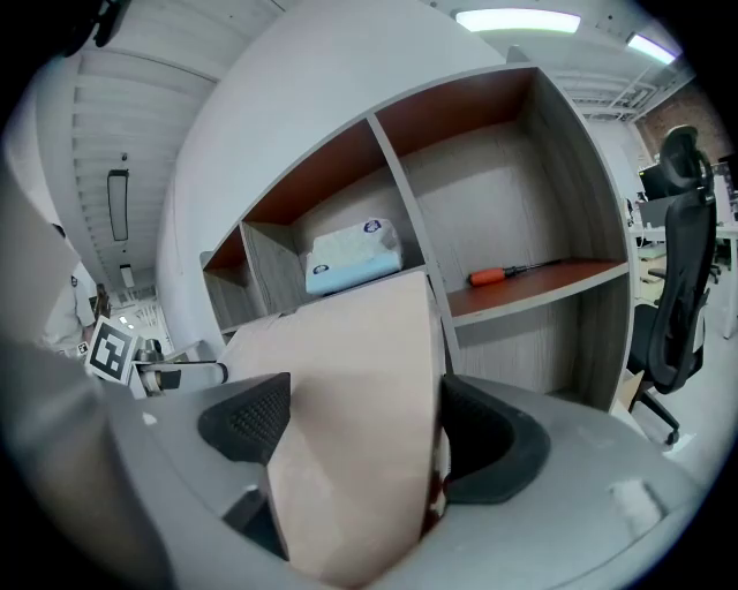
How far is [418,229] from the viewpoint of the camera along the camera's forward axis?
17.6cm

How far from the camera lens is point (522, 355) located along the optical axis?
259mm

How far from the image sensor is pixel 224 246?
359 mm

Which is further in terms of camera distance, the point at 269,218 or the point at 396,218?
the point at 269,218

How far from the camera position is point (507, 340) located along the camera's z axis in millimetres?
268

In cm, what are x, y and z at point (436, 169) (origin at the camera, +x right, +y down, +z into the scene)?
(11.9, -21.5, 25.7)

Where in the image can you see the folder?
[356,379]

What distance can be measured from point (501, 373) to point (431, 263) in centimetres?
29.5

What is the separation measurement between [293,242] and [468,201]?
39.2cm

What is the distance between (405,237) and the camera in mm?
307

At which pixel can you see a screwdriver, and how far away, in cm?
(509, 272), 23.6 cm

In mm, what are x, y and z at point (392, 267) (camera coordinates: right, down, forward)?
(29, -30, 206)

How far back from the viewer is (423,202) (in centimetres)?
27.9

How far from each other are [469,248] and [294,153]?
1.552 feet

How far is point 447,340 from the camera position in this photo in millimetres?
186

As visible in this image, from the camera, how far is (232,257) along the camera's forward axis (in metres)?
0.452

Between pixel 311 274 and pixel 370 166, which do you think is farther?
pixel 370 166

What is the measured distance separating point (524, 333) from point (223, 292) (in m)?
0.797

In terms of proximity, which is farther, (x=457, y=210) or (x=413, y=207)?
(x=457, y=210)
